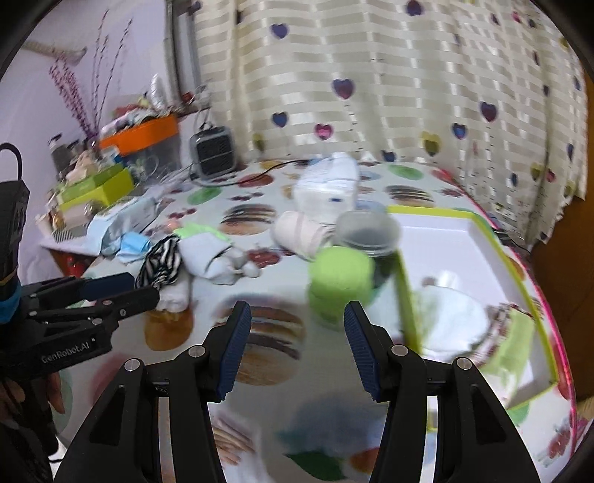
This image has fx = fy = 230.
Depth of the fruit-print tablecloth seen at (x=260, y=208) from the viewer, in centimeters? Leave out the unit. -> 38.7
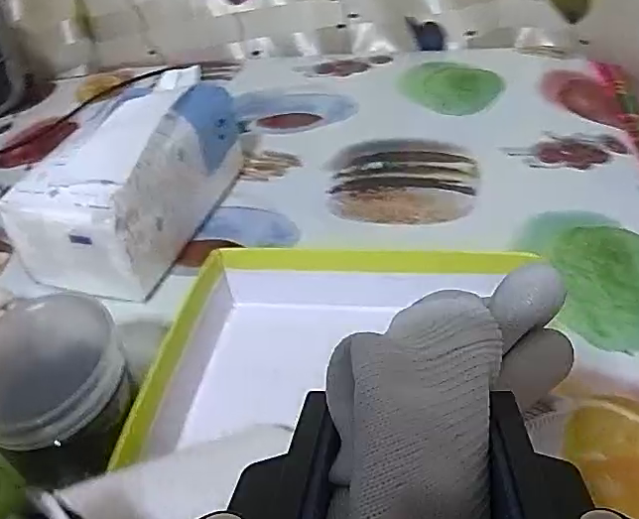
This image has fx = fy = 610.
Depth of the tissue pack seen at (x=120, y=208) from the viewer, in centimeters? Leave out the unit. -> 28.0
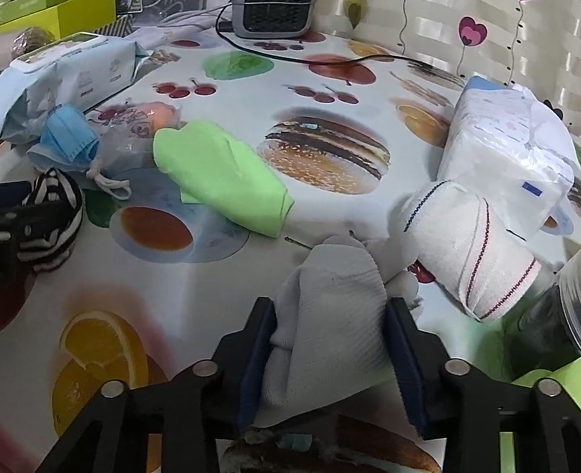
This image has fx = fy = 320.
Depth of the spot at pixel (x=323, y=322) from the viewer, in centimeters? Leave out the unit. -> 10.2
